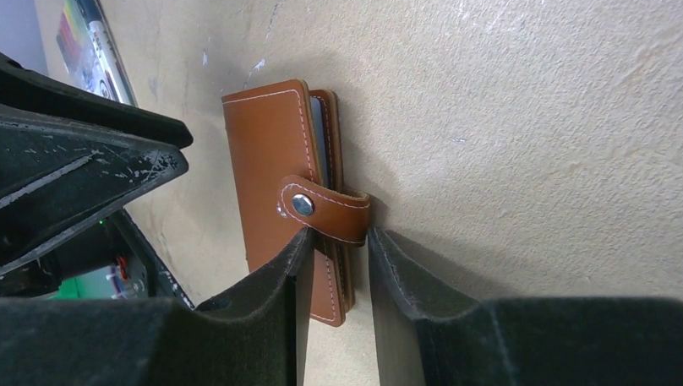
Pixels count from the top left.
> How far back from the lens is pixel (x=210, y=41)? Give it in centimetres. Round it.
20cm
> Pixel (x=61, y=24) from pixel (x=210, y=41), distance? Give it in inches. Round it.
10in
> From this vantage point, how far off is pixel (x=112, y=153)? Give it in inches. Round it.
6in
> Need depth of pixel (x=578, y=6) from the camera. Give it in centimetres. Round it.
9cm
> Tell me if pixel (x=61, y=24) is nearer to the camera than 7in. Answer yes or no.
No
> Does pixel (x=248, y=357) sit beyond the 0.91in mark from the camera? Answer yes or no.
Yes
